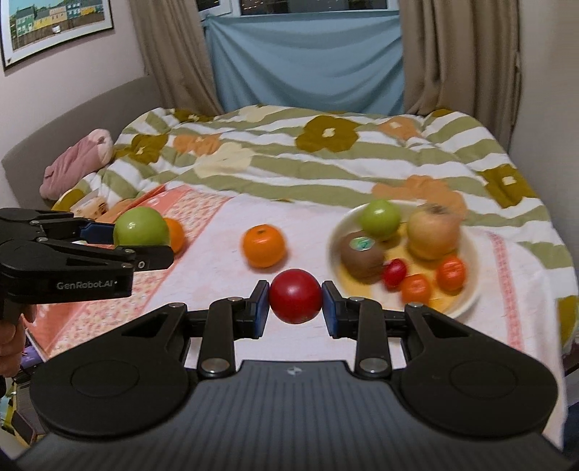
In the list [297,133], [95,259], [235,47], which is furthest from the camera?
[235,47]

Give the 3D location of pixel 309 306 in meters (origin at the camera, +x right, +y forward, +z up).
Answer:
(0.008, 0.131, -0.041)

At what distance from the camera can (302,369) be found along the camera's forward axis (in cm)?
5.7

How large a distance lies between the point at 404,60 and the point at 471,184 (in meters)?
0.761

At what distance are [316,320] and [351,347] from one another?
0.050 m

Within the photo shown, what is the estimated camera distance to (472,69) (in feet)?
2.914

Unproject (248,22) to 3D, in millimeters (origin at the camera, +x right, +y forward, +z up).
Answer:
(-261, 1243, 1178)

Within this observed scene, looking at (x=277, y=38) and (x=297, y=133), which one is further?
(x=277, y=38)

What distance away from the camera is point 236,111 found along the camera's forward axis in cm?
140.9

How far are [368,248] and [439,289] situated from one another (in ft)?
0.331

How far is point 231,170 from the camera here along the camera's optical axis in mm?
930

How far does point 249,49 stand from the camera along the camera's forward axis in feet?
4.441

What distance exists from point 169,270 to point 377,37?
4.788 ft

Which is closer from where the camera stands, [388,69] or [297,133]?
[297,133]

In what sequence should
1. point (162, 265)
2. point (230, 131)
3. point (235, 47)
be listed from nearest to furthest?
point (162, 265), point (230, 131), point (235, 47)

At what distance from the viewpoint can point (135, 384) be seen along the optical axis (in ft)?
0.144

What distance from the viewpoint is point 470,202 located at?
64.4 centimetres

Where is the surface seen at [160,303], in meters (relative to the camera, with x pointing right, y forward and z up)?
(-0.174, 0.314, -0.103)

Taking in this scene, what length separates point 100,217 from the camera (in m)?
0.785

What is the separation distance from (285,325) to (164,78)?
175.5cm

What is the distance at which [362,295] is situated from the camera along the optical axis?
29.0 cm

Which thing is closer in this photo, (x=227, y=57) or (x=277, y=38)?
(x=277, y=38)

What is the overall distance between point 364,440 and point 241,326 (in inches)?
2.69
